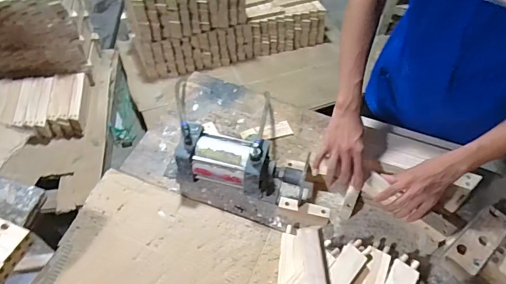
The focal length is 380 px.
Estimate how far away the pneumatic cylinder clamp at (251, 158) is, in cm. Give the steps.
Opposite edges: (174, 155), (310, 183)
Physical size ≈ 30.0 cm
Apparent size = √((310 - 174)² + (183 - 155)²) = 139 px
Distance = focal length × physical size / apparent size = 380 × 30.0 / 139 = 82.0 cm
